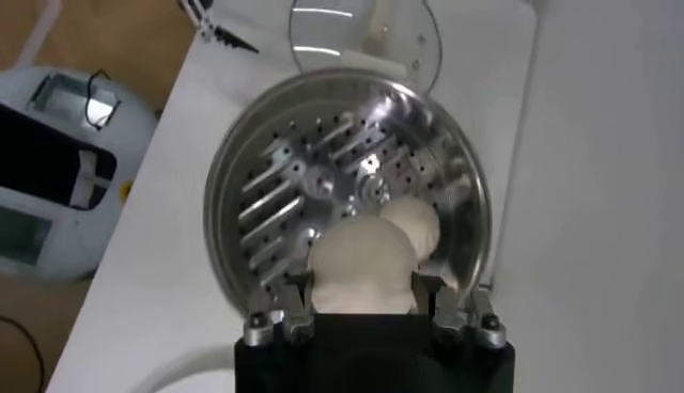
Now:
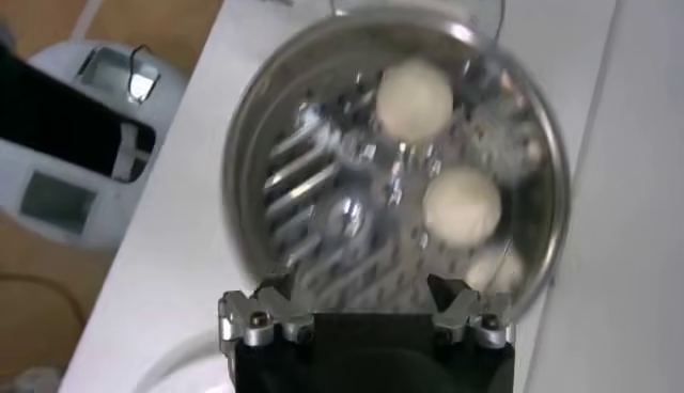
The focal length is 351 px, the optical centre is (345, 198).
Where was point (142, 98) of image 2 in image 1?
[101, 124]
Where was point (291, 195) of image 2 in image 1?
[262, 226]
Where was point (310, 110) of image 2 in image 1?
[277, 150]
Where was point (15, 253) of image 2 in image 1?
out of view
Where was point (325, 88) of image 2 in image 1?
[289, 131]
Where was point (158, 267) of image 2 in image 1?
[132, 295]
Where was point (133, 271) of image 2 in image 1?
[106, 301]
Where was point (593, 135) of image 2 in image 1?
[520, 160]
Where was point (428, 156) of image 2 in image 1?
[378, 187]
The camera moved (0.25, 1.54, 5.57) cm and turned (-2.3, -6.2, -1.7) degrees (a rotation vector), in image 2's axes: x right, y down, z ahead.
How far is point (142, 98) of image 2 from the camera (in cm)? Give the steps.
In image 1: (101, 124)
Lens distortion: small
Corrected for the turn = (101, 124) rotated by (2.3, 6.2, 1.7) degrees = (154, 108)
Shift in x = 154 − 142 = 12 px
Pixels from centre = 154 − 345 = -191 px
Depth = (focal length × move right − pixels from centre × move ahead) ÷ shift = (351 × 0.25 − (-191) × 5.57) ÷ 12 = (87.75 − (-1063.87)) ÷ 12 = 1151.62 ÷ 12 = 96.0 cm
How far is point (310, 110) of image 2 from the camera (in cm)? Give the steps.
In image 1: (277, 150)
Lens distortion: small
Corrected for the turn = (277, 150) rotated by (2.3, 6.2, 1.7) degrees = (317, 135)
Shift in y = 135 − 110 = 25 px
Pixels from centre = 135 − 198 = -63 px
Depth = (focal length × move down − pixels from centre × move ahead) ÷ shift = (351 × 1.54 − (-63) × 5.57) ÷ 25 = (540.54 − (-350.91)) ÷ 25 = 891.45 ÷ 25 = 35.7 cm
